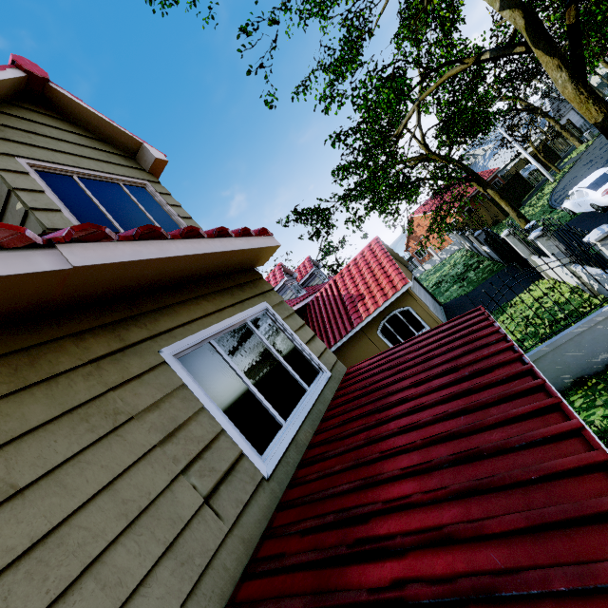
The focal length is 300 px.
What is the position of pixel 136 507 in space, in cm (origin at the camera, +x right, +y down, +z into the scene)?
(-97, 118, 177)

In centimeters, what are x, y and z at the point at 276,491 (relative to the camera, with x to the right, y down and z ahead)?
(-22, 152, 247)

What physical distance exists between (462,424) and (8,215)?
4.15m

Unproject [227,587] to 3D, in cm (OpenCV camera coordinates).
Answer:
(-46, 169, 181)

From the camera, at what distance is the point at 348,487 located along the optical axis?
2.08 metres

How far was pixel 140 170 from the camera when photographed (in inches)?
176

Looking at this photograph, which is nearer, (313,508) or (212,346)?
(313,508)

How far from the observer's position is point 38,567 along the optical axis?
1.38m

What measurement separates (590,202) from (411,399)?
16917mm

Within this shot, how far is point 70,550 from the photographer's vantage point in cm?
148

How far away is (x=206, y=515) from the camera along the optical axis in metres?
2.00

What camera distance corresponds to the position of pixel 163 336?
9.02 ft

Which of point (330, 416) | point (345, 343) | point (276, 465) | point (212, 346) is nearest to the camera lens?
point (276, 465)

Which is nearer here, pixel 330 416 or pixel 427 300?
pixel 330 416

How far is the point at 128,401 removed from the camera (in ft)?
7.04

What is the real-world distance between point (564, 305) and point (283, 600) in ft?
36.7

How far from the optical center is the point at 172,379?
8.21 ft

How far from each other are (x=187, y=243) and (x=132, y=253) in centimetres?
71

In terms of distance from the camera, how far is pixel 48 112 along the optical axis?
151 inches

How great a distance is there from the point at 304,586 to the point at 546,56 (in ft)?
39.1

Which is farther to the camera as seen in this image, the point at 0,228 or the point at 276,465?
the point at 276,465

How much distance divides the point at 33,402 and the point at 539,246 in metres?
12.7

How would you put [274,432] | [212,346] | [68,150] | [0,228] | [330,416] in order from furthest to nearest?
[68,150] > [330,416] > [212,346] > [274,432] > [0,228]
